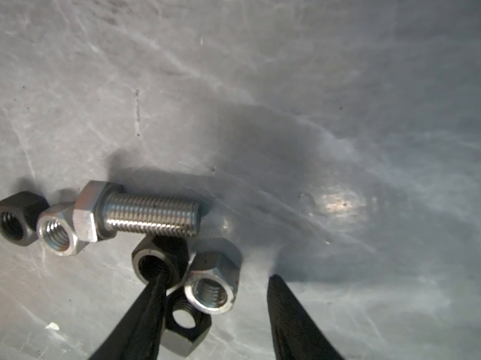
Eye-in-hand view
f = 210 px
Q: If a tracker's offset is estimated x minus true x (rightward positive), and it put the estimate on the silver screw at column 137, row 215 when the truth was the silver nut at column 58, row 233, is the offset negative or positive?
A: positive
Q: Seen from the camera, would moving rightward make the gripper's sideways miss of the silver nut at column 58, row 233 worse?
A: yes
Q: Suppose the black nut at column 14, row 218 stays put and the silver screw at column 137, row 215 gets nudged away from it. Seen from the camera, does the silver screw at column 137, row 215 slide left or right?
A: right
